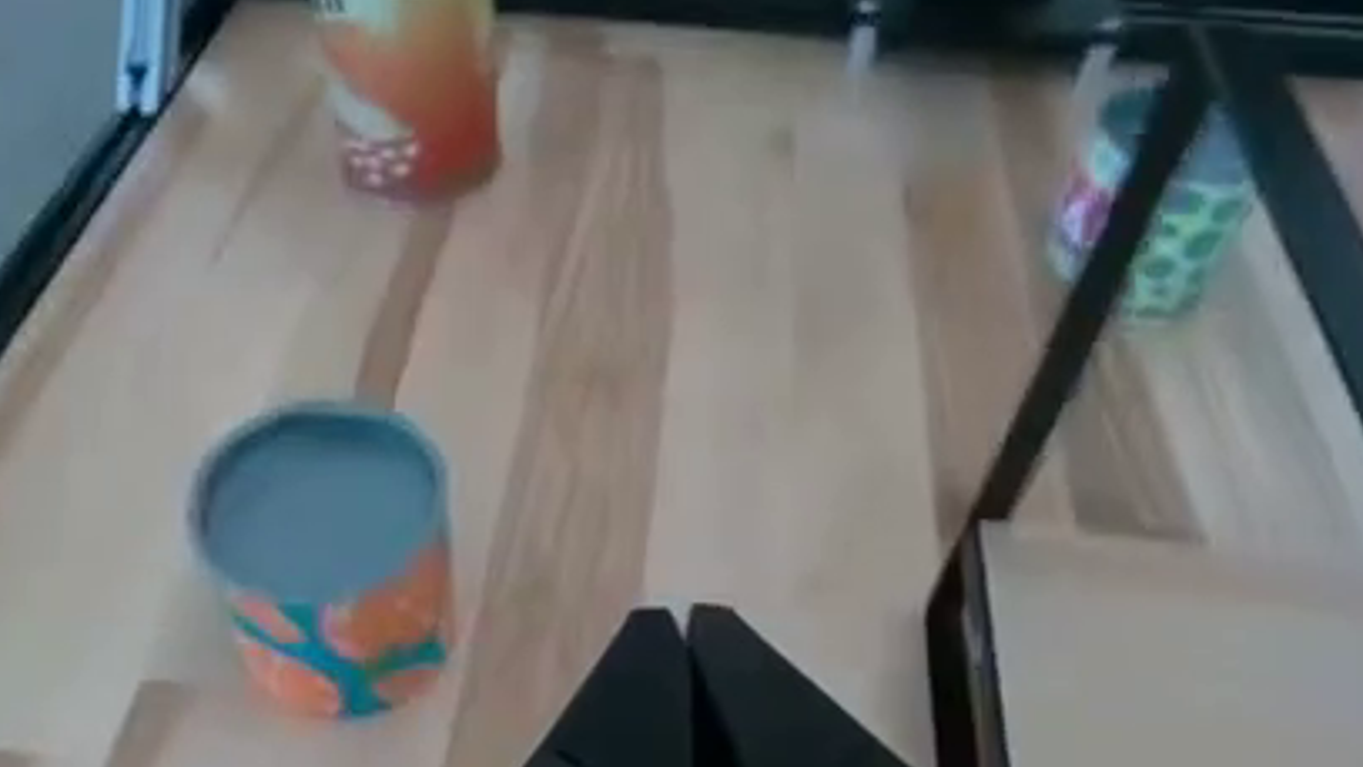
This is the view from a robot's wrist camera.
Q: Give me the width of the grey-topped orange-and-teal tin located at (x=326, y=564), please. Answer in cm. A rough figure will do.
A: 6 centimetres
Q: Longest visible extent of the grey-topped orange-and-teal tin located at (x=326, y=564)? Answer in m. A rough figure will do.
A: 0.08 metres
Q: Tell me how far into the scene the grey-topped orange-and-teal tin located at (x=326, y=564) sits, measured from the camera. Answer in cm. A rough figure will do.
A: 26 centimetres
